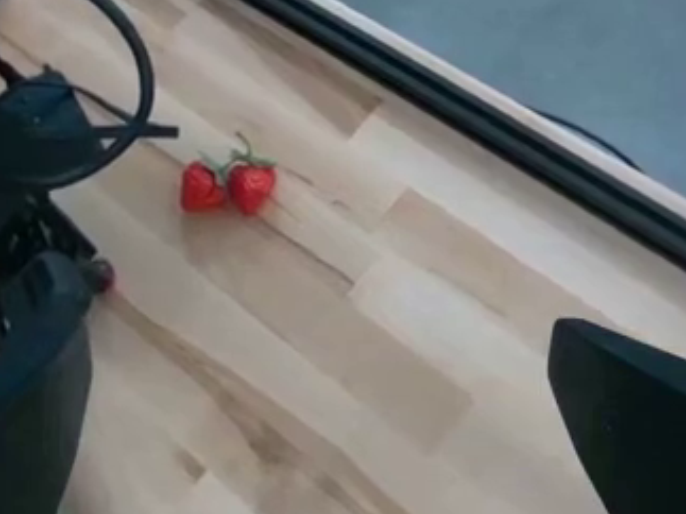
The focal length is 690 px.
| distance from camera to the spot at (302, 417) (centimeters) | 41.7 |
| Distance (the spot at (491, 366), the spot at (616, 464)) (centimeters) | 33.2 |
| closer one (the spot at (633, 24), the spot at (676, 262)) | spot at (676, 262) |
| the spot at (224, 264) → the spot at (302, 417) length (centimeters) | 11.2 |
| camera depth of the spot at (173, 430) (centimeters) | 41.8 |
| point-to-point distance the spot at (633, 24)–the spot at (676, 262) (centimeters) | 132.2 |
